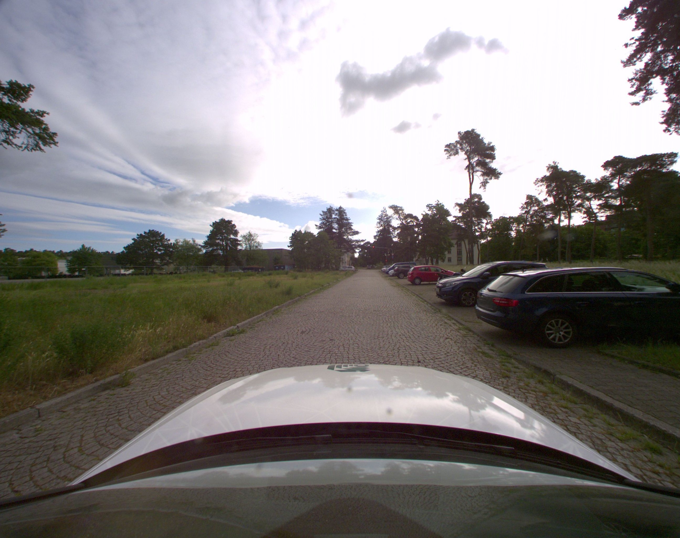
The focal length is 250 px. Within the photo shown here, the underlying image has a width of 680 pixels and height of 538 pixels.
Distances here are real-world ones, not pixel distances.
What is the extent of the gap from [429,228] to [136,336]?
200ft

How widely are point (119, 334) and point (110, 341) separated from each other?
0.16 m

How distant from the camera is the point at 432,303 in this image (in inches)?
408

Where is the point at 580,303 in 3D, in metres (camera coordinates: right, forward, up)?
(4.29, 4.63, -0.65)

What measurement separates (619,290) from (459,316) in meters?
3.48

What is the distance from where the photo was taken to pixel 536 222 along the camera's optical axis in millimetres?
74913

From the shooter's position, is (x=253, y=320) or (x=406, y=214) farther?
(x=406, y=214)

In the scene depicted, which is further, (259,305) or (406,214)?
(406,214)

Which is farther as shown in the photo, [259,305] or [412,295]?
[412,295]

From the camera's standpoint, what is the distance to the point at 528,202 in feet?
252

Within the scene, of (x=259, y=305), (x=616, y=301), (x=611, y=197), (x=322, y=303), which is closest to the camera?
(x=616, y=301)

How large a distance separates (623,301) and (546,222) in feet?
280

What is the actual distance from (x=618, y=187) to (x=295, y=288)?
62.9 m

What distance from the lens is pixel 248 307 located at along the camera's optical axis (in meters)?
8.85

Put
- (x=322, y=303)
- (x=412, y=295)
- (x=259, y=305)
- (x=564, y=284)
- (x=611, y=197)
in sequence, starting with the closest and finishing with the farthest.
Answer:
(x=564, y=284)
(x=259, y=305)
(x=322, y=303)
(x=412, y=295)
(x=611, y=197)

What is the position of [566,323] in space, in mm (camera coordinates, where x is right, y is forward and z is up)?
(4056, 4659, -1008)

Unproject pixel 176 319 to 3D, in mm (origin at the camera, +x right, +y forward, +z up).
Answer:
(-4074, 6149, -1235)

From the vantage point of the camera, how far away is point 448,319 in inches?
291

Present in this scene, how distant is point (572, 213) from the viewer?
4839 cm

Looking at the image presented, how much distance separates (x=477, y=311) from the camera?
577 cm

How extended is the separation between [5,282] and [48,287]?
749 centimetres

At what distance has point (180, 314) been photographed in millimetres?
7248

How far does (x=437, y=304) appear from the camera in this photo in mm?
9985
